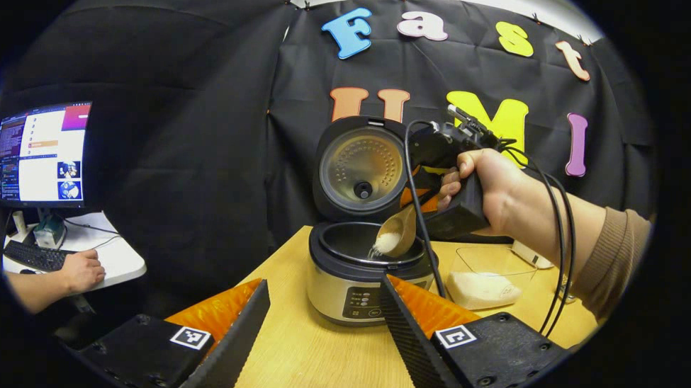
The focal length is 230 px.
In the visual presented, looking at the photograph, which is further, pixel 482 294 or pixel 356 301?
pixel 482 294

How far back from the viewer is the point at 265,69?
0.813 metres

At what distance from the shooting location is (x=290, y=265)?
20.18 inches

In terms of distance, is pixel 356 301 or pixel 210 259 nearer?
pixel 356 301

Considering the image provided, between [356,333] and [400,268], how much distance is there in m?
0.146

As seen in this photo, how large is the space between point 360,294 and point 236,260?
77.5 centimetres

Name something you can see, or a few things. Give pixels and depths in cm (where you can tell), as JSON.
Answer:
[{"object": "rice cooker", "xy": [366, 277], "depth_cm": 27.2}, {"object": "wooden spoon", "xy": [397, 235]}, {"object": "monitor", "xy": [42, 153]}]

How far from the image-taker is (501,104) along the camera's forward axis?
0.607m

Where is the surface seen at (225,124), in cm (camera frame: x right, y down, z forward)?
(-46.1, -30.2, 73.8)

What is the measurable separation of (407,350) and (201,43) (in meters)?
1.032

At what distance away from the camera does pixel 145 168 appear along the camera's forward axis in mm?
550

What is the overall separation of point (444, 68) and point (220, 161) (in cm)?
95.5

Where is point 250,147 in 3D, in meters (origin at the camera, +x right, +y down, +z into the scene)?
(-0.383, -0.213, 0.834)

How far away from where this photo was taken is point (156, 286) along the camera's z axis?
23.46 inches

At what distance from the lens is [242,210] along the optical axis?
844mm

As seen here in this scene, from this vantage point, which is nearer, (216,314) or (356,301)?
(216,314)

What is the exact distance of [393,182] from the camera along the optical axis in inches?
18.57

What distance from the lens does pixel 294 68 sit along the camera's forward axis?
853 millimetres
